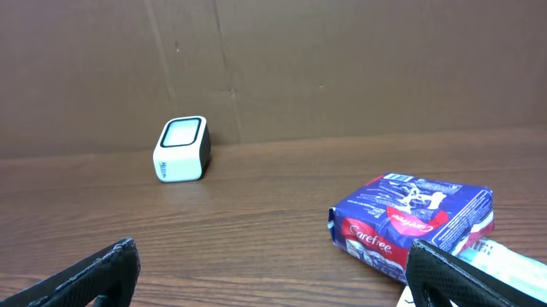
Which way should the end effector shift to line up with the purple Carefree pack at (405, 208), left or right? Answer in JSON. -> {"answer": "right"}
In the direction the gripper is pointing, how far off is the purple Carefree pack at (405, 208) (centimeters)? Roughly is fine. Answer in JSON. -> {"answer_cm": 16}
